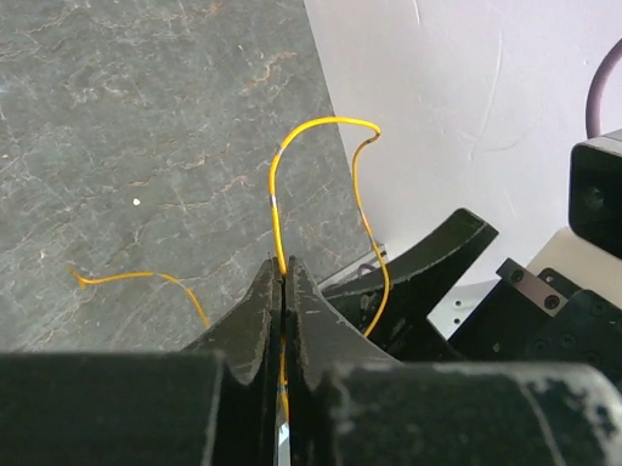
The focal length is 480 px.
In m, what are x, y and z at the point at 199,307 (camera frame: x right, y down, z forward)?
(-0.106, 0.071, 0.451)

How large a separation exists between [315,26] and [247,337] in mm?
822

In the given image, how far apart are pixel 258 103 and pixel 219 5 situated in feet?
0.42

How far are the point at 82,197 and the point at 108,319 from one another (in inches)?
3.86

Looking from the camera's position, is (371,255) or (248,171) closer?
(248,171)

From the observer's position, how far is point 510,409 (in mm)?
33

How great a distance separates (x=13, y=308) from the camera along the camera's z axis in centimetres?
30.6

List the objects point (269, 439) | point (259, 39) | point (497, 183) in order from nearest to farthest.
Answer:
point (269, 439)
point (259, 39)
point (497, 183)

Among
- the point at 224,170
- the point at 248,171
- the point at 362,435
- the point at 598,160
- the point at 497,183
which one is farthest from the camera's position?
the point at 497,183

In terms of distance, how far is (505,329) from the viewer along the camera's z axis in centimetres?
19.1

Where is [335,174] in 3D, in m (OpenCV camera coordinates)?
(0.039, -0.095, 0.761)

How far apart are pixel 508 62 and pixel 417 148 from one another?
0.18m

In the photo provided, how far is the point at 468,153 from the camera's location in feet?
2.49

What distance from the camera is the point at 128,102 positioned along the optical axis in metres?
0.42

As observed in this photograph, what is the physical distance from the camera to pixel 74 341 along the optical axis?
0.34m

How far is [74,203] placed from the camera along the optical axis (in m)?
0.36

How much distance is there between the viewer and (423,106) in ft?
2.54

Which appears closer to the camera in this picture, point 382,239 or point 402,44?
point 402,44

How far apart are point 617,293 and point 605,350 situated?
25 millimetres

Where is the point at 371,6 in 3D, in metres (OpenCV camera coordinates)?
(0.100, -0.379, 0.782)

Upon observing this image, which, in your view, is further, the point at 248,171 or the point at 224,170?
the point at 248,171

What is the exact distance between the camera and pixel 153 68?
45.5 centimetres

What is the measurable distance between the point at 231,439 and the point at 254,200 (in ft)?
1.70
